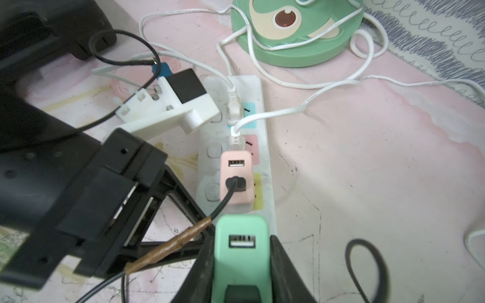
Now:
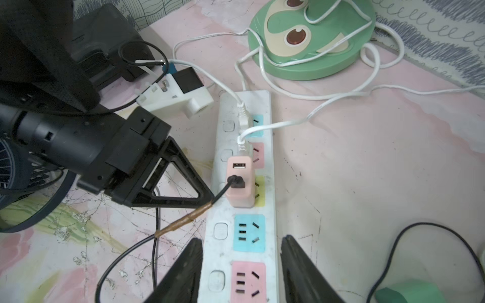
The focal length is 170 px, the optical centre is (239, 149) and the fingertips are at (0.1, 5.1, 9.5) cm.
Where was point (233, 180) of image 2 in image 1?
[236, 183]
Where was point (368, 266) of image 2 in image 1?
[371, 263]
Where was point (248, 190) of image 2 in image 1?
[250, 193]
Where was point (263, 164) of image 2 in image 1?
[258, 159]
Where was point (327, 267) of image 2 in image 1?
[330, 269]
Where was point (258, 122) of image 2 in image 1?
[250, 111]
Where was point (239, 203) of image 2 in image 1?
[238, 209]
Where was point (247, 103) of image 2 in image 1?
[238, 89]
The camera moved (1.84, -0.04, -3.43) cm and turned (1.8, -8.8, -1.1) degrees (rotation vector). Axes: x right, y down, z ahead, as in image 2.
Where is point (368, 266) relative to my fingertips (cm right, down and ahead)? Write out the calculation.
Match in image 1: (371, 263)
Lens distortion: small
Without the rotation = (371, 263) rotated by (-1.8, 8.8, 1.1) degrees = (420, 292)
Shift in x = 420 − 368 = 52 px
Pixels from centre = 420 − 239 = 181 px
Depth = (focal length × move right − pixels from centre × move ahead) / shift = (170 × 1.84 − 181 × (-3.43)) / 52 = (312.8 − (-620.83)) / 52 = 933.63 / 52 = 18.0 cm
Right of the camera ≈ 13.7 cm
Down from the camera ≈ 11.6 cm
From the fingertips = (right, down, depth) − fingertips = (13.7, 11.6, 18.0) − (0.1, 5.1, 9.5) = (13.6, 6.5, 8.5) cm
Between the fingers? no
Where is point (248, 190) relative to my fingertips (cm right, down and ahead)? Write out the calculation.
Match in image 1: (250, 193)
Lens distortion: small
Without the rotation = (250, 193) rotated by (-1.8, 8.8, 1.1) degrees = (276, 200)
Shift in x = 276 − 248 = 28 px
Pixels from centre = 276 − 239 = 37 px
Depth = (focal length × move right − pixels from centre × move ahead) / shift = (170 × 1.84 − 37 × (-3.43)) / 28 = (312.8 − (-126.91)) / 28 = 439.71 / 28 = 15.7 cm
Right of the camera ≈ 0.8 cm
Down from the camera ≈ 3.5 cm
From the fingertips = (right, down, depth) − fingertips = (0.8, 3.5, 15.7) − (0.1, 5.1, 9.5) = (0.7, -1.6, 6.2) cm
Between the fingers? no
